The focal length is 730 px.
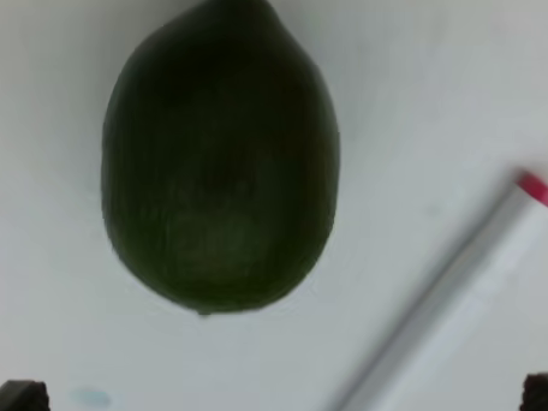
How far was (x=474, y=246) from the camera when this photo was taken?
0.797 feet

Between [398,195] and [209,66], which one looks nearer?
[209,66]

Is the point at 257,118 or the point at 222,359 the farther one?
the point at 222,359

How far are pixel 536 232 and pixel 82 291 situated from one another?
146 mm

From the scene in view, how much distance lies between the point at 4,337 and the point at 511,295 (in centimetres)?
17.1

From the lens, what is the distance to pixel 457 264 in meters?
0.245

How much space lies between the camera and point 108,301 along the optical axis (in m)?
0.231

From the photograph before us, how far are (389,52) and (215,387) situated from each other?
12.5 centimetres

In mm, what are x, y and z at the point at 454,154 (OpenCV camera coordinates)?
(57, -16, 232)

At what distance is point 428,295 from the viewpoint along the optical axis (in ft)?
0.816

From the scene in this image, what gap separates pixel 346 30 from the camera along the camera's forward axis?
0.209 metres

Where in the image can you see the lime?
[220, 147]

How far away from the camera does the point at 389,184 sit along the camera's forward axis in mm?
235

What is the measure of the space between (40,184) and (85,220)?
17mm

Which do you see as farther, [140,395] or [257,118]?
[140,395]

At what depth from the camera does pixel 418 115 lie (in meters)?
0.224

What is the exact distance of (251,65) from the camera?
16.3 centimetres

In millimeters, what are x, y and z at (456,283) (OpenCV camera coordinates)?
(61, 26, 246)
